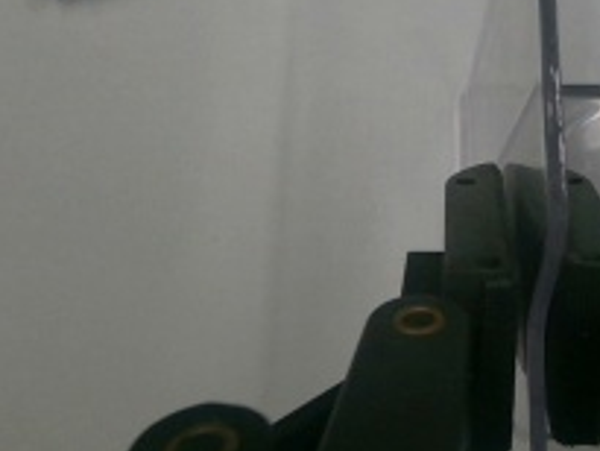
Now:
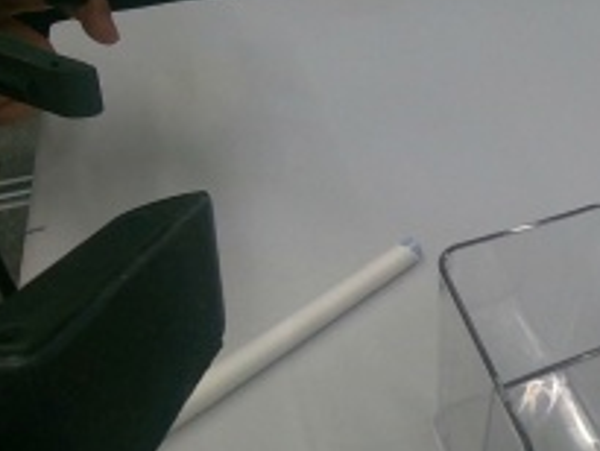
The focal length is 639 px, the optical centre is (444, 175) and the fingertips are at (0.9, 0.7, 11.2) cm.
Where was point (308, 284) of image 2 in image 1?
out of view
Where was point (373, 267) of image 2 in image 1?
out of view
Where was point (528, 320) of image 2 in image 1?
out of view
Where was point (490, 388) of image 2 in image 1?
[536, 79]
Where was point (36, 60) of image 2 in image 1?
out of view
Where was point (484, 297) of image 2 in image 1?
out of view
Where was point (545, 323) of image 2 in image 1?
out of view
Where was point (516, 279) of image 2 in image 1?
out of view
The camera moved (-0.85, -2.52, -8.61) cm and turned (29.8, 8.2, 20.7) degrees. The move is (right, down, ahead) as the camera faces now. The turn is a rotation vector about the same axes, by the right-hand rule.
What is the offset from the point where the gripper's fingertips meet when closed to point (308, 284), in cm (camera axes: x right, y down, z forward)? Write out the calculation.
Match in image 1: out of view, so can't triangulate
Estimated depth ≈ 30.2 cm
Right of the camera = (x - centre x) × depth / focal length = (308 - 444) × 30.2 / 639 = -6.4 cm
Down from the camera = (y - centre y) × depth / focal length = (284 - 175) × 30.2 / 639 = 5.2 cm
Offset = (right, down, depth) - fingertips = (-6.4, 5.2, 30.2) - (0.9, 0.7, 11.2) = (-7.3, 4.5, 19.0) cm
Would the fingertips close on that exact spot? no
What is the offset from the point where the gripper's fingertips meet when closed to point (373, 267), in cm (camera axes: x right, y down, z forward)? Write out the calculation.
Match in image 1: out of view, so can't triangulate
Estimated depth ≈ 29.6 cm
Right of the camera = (x - centre x) × depth / focal length = (373 - 444) × 29.6 / 639 = -3.3 cm
Down from the camera = (y - centre y) × depth / focal length = (267 - 175) × 29.6 / 639 = 4.3 cm
Offset = (right, down, depth) - fingertips = (-3.3, 4.3, 29.6) - (0.9, 0.7, 11.2) = (-4.2, 3.6, 18.4) cm
Would the fingertips close on that exact spot? no
